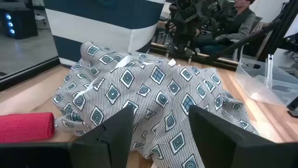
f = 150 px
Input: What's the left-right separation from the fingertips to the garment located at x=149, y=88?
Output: 1.1cm to the left
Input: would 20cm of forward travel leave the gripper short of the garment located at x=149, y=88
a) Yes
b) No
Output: b)
